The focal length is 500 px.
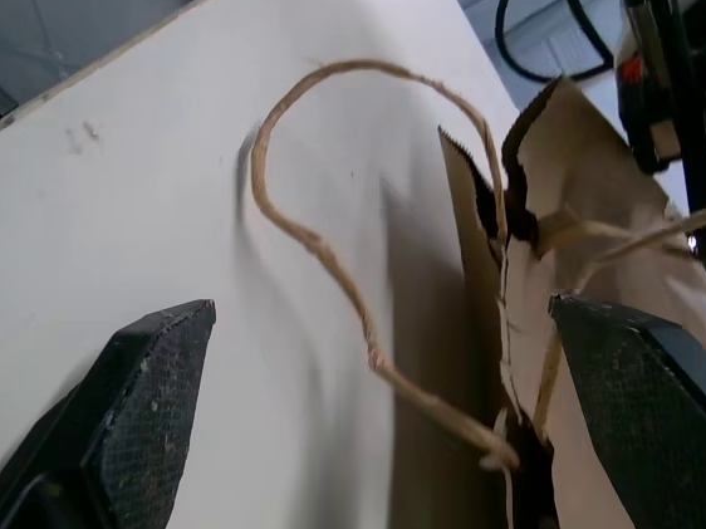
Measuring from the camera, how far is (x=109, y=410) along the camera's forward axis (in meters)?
0.061

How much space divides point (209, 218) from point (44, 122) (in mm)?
40

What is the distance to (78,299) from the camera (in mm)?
90

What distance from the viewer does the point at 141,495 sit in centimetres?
6.6

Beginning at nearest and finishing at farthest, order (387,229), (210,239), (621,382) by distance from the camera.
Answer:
(621,382) < (210,239) < (387,229)

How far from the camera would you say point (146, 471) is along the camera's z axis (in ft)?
0.223

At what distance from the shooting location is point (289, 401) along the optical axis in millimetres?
120

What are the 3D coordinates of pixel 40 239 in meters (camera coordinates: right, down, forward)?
(-0.057, -0.005, 0.087)

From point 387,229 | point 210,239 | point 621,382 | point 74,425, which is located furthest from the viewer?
point 387,229

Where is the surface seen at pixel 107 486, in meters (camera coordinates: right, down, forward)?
(-0.030, 0.027, 0.058)

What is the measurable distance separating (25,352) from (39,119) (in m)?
0.045

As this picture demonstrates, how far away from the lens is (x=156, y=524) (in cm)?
7.1

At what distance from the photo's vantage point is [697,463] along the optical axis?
0.065m

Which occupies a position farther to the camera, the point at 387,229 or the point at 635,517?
the point at 387,229

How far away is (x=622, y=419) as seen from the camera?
0.263 feet

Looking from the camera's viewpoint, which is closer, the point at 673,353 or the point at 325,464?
the point at 673,353

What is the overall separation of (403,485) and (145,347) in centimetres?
9.8

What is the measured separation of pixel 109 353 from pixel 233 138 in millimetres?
83

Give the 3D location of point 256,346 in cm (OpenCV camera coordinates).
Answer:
(-2.3, 2.0, 11.8)

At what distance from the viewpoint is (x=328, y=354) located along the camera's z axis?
0.138 m

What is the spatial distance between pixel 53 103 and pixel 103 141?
0.011 m

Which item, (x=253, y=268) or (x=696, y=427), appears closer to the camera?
(x=696, y=427)

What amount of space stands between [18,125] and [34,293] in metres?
0.033
